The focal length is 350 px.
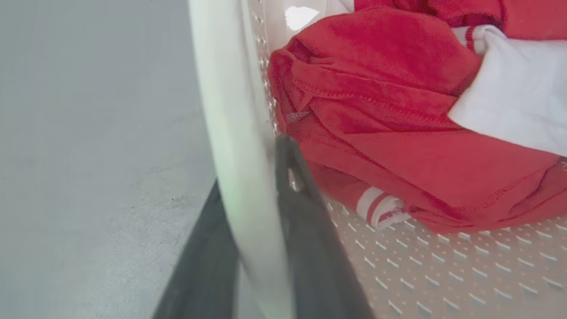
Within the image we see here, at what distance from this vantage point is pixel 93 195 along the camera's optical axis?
0.28 m

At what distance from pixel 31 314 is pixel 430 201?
320 mm

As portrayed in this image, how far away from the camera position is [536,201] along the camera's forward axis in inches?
9.22

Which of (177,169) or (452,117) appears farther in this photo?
(177,169)

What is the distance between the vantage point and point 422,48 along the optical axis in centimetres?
20.1

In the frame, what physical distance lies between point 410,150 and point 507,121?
5.9 centimetres

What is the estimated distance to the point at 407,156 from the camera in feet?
0.71

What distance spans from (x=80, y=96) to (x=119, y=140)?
47 millimetres

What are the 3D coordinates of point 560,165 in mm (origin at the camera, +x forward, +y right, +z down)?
(230, 181, 4)

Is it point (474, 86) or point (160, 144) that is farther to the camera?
point (160, 144)

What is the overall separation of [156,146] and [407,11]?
8.00 inches

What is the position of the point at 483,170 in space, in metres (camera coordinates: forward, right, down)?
(0.215, 0.120, 0.007)

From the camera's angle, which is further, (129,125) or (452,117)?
(129,125)

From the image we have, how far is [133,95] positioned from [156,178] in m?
0.07

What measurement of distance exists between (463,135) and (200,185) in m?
0.19

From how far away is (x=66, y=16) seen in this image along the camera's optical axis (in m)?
0.26

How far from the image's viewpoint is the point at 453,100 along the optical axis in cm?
20.3

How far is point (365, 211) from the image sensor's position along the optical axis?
242 millimetres

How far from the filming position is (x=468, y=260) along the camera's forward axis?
22.1 cm

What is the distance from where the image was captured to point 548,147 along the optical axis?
0.705 feet

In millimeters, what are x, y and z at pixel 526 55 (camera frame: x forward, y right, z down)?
(195, 139, -59)
